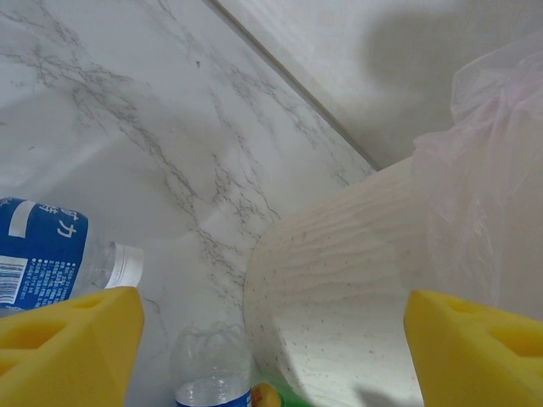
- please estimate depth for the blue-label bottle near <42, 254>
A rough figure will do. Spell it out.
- eighteen centimetres
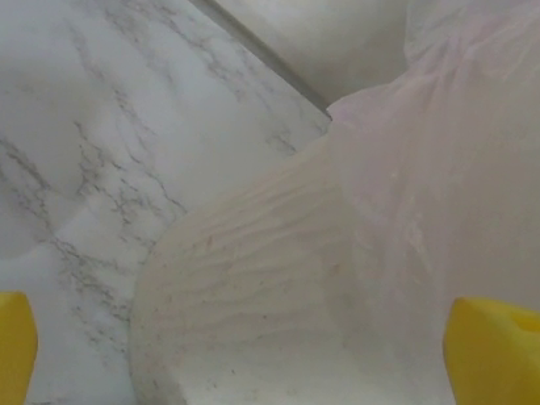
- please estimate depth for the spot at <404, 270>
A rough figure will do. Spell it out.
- seventeen centimetres
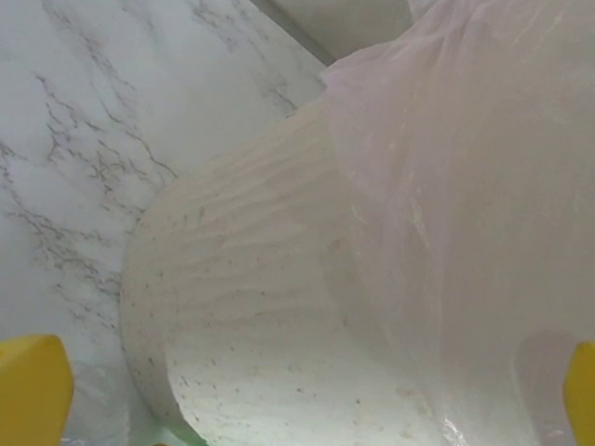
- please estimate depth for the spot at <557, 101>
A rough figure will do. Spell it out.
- fifteen centimetres
